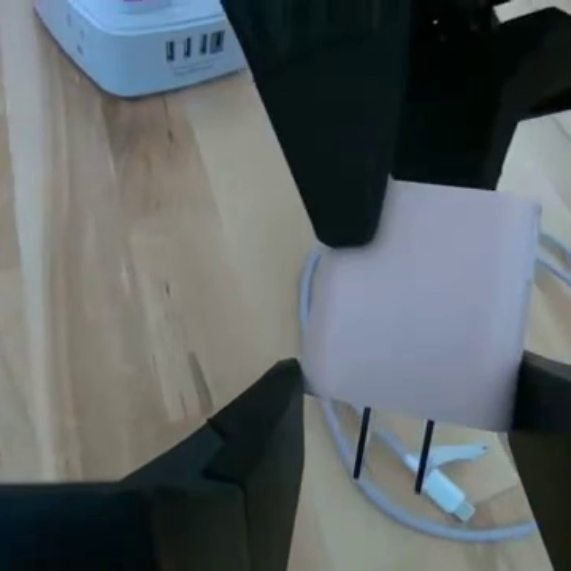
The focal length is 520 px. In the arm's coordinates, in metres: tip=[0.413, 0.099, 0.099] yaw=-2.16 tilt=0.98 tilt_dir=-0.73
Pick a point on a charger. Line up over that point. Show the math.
Charger: at (422, 302)
Where the gripper would land: (387, 375)
Offset right in the picture ≈ 0.001 m
Offset up in the picture ≈ 0.007 m
Picture right, in the arm's axes = (cos(yaw), sin(yaw)) = (cos(-2.16), sin(-2.16)) = (-0.556, -0.831)
Picture up, in the arm's axes = (-sin(yaw), cos(yaw)) = (0.831, -0.556)
Move = offset right × picture right + offset up × picture up = 0.001 × (-0.556, -0.831) + 0.007 × (0.831, -0.556) = (0.005, -0.005) m
New position = tip + move = (0.413, 0.099) + (0.005, -0.005) = (0.418, 0.094) m
Distance to move = √(0.005² + (-0.005)²) = 0.007 m
Already lined up (within 0.02 m)? 0.007 < 0.02, so yes
